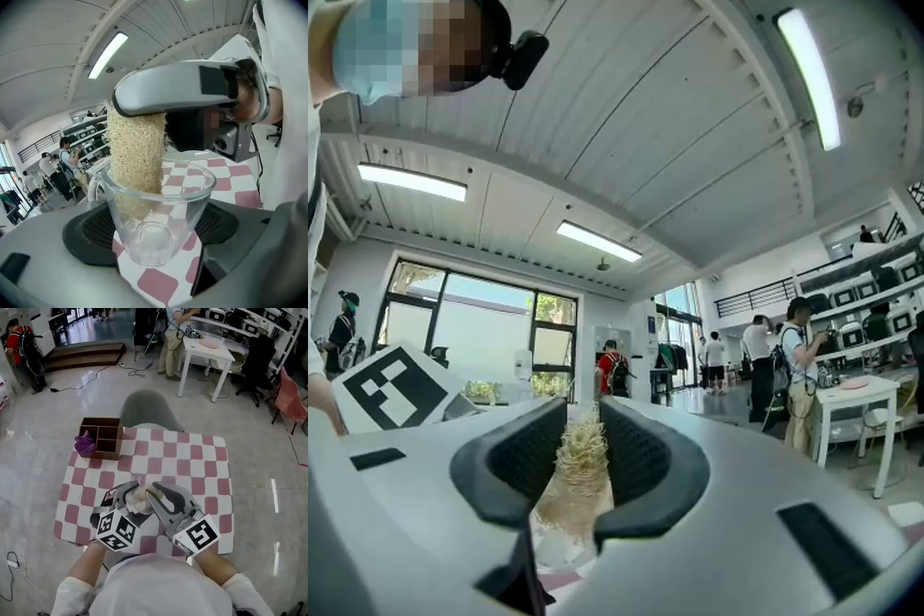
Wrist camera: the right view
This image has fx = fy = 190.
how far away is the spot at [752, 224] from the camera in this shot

240.4 cm.

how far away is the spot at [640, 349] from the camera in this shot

454.2 cm.

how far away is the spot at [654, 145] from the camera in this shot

139.8 cm.

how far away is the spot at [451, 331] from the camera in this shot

239.3 cm.

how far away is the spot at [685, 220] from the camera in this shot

236.4 cm.

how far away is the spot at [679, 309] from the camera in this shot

558.9 cm.

